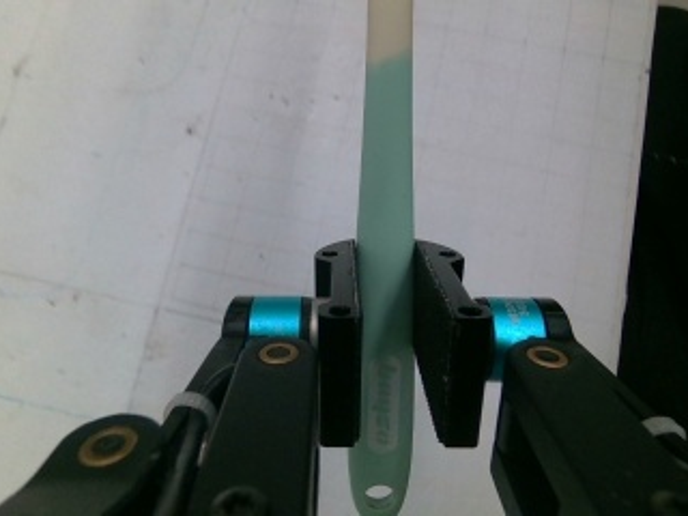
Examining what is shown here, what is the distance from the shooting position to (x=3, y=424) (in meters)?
0.245

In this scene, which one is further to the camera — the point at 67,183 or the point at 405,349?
the point at 67,183

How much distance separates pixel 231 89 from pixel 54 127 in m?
0.109

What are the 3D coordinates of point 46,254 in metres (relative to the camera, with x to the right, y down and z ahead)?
(-0.169, -0.002, 0.263)

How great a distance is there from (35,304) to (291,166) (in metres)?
0.163

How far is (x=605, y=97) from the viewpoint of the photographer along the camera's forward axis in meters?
0.274

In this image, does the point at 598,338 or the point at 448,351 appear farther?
the point at 598,338

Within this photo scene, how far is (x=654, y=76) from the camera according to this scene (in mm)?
400

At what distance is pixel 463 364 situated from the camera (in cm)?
7.4

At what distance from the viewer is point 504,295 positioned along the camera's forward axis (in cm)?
25.3

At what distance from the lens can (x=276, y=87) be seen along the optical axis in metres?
0.279

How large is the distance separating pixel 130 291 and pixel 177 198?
0.058 metres

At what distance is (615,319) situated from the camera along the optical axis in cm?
25.0

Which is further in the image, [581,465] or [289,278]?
[289,278]

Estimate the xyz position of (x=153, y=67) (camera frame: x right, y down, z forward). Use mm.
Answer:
(-116, -116, 283)

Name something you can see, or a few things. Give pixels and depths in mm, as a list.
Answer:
- mint spatula handle (385,398): 94 mm

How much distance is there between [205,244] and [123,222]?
1.96 inches

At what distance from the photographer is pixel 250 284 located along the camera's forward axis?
257 millimetres
